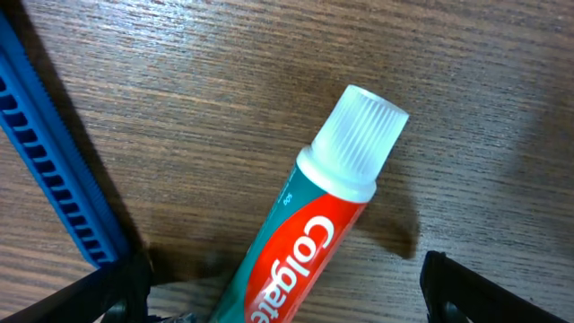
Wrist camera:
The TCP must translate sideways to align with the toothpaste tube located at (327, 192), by 1.0 cm right.
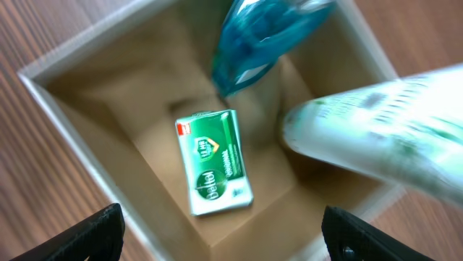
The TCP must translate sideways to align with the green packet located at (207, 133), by 2.0 cm left.
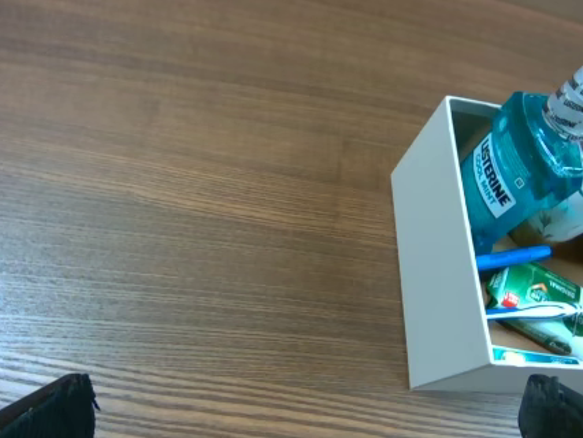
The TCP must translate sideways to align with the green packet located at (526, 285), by 16.8 cm right.
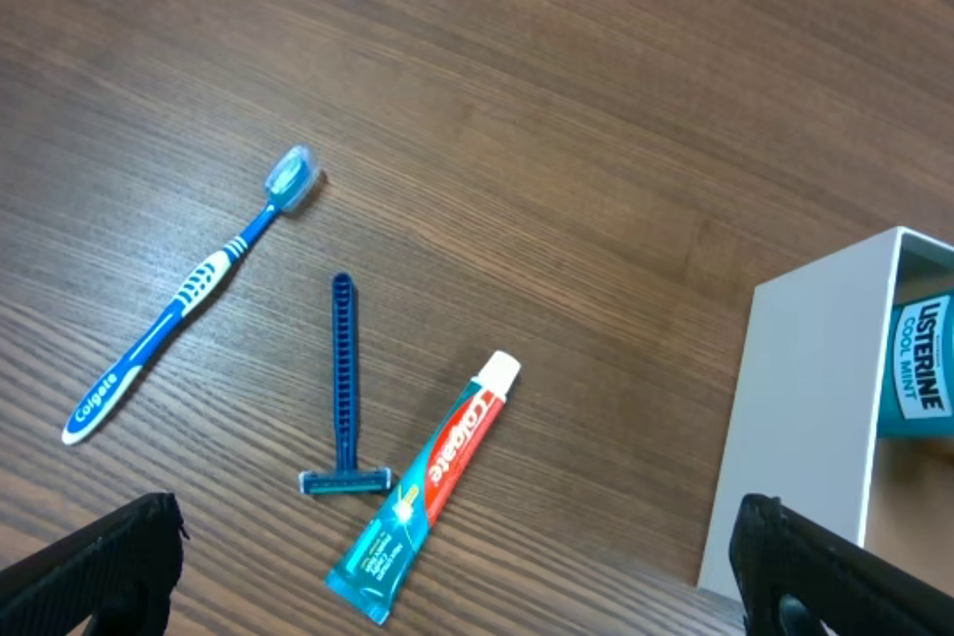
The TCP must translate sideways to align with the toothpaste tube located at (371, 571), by 4.2 cm left.
